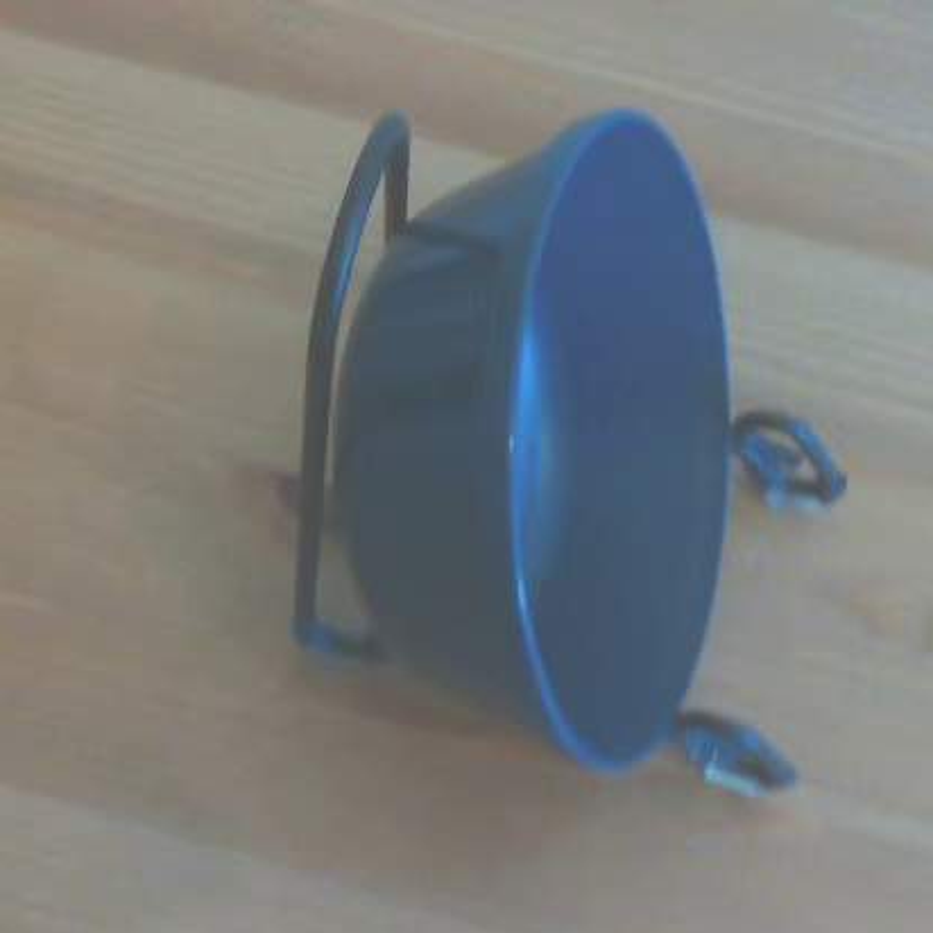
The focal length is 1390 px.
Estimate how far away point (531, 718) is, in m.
0.26
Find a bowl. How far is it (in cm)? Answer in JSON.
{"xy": [544, 442], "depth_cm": 35.5}
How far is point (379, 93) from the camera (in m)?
0.39
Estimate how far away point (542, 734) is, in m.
0.27
